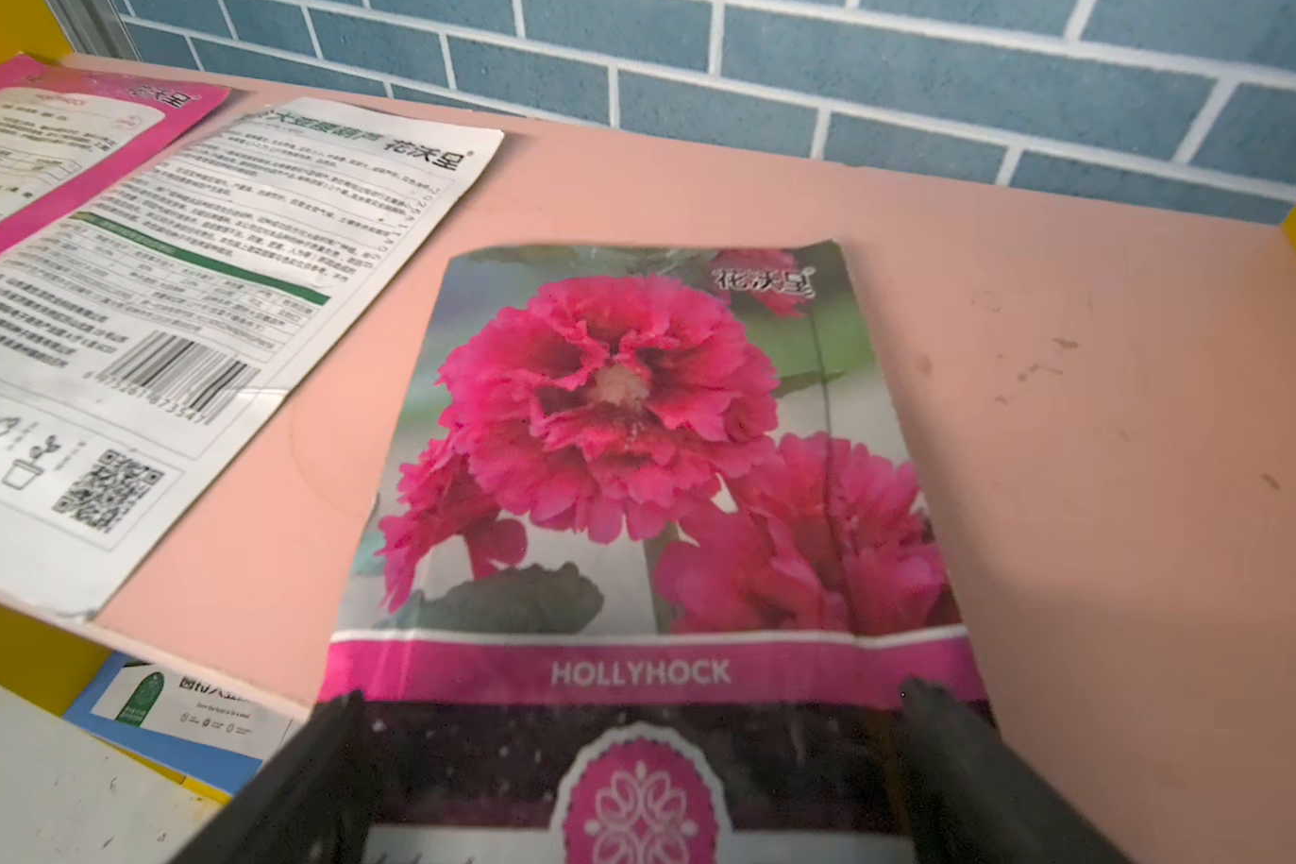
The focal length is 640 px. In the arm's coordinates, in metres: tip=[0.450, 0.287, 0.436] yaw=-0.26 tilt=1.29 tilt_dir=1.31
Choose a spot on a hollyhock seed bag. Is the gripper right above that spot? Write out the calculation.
Hollyhock seed bag: pixel (617, 431)
Where the gripper would land: (622, 712)
Gap right in the picture: about 0.000 m
Gap up in the picture: about 0.049 m
Picture right, in the arm's axes = (cos(yaw), sin(yaw)) = (cos(-0.26), sin(-0.26)) = (0.966, -0.257)
Picture up, in the arm's axes = (-sin(yaw), cos(yaw)) = (0.257, 0.966)
Move = gap right * picture right + gap up * picture up = 0.000 * (0.966, -0.257) + 0.049 * (0.257, 0.966) = (0.013, 0.047) m
Target = tip + move = (0.450, 0.287) + (0.013, 0.047) = (0.463, 0.334) m
Distance to move = sqrt(0.013^2 + 0.047^2) = 0.049 m
Lined up (within 0.02 m)? 0.049 >= 0.02, so no
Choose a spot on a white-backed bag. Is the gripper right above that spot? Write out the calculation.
White-backed bag: pixel (94, 330)
Where the gripper would land: (622, 712)
Gap right in the picture: about -0.140 m
Gap up in the picture: about 0.089 m
Picture right, in the arm's axes = (cos(yaw), sin(yaw)) = (cos(-0.26), sin(-0.26)) = (0.966, -0.257)
Picture up, in the arm's axes = (-sin(yaw), cos(yaw)) = (0.257, 0.966)
Move = gap right * picture right + gap up * picture up = -0.140 * (0.966, -0.257) + 0.089 * (0.257, 0.966) = (-0.112, 0.122) m
Target = tip + move = (0.450, 0.287) + (-0.112, 0.122) = (0.338, 0.409) m
Distance to move = sqrt((-0.112)^2 + 0.122^2) = 0.166 m
Lined up (within 0.02 m)? 0.166 >= 0.02, so no
